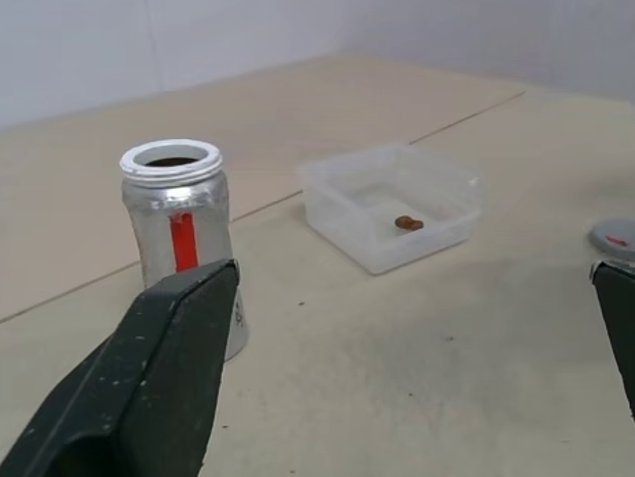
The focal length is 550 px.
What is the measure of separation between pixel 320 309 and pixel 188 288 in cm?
23.5

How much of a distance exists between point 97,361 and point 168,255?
0.190 metres

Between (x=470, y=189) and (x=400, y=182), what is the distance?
0.065 meters

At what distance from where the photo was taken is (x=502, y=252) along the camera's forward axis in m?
0.354

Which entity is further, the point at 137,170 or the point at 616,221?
the point at 616,221

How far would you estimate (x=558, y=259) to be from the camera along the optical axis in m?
0.342

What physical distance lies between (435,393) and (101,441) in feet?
0.697

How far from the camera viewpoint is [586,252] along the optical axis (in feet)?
1.143

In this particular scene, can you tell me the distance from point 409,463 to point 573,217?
25.7cm

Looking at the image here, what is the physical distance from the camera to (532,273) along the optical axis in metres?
0.330

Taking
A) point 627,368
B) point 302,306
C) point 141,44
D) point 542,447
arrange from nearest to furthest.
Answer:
point 627,368 < point 542,447 < point 302,306 < point 141,44

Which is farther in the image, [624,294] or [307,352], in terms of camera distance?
[307,352]

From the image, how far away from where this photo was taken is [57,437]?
0.198ft

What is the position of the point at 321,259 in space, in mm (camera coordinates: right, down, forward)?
(3, 14, 362)

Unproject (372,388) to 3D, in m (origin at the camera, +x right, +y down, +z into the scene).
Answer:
(0.026, 0.071, 0.256)

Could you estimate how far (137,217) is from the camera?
0.815 feet

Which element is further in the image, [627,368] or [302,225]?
[302,225]

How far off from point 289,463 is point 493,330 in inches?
5.17

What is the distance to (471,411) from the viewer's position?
0.239 meters

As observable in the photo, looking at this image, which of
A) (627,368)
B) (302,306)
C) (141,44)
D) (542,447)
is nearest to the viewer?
(627,368)

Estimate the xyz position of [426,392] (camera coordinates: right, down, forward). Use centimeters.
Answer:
(5.1, 7.3, 25.1)

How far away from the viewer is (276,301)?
32.3cm

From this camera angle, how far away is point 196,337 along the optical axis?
0.265ft
